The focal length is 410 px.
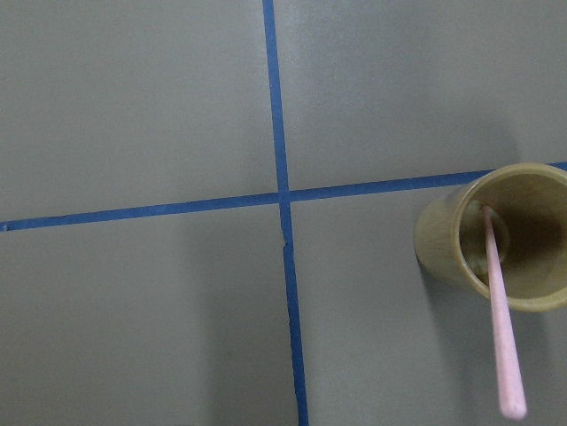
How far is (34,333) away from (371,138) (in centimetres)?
37.7

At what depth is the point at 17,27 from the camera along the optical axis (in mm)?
426

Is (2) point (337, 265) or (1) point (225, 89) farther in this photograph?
(1) point (225, 89)

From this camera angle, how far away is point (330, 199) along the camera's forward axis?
0.372 metres

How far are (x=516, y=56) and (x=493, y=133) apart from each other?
0.071 metres

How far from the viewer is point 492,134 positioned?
14.00 inches

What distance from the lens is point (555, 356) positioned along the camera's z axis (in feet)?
1.109

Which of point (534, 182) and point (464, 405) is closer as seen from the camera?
point (534, 182)

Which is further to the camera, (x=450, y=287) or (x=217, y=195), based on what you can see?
(x=217, y=195)

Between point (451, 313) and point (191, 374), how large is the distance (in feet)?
0.787

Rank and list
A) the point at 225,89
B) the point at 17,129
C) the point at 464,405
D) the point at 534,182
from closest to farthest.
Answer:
the point at 534,182, the point at 464,405, the point at 225,89, the point at 17,129

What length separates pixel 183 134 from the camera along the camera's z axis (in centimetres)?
39.4

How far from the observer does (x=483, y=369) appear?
0.346 m

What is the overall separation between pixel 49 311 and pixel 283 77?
323 millimetres

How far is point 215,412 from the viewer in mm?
375

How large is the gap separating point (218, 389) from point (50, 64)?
0.363 m

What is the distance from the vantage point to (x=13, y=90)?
423mm

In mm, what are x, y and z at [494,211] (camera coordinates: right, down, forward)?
(174, 0, 339)

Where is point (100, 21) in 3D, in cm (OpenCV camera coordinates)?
(-18.6, -19.2, 41.3)

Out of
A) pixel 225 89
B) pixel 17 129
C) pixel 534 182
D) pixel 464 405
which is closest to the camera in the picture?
pixel 534 182

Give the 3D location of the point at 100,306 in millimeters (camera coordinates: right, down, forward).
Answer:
(-178, 92, 397)

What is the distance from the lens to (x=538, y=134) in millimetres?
350

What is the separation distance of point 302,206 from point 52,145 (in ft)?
0.855
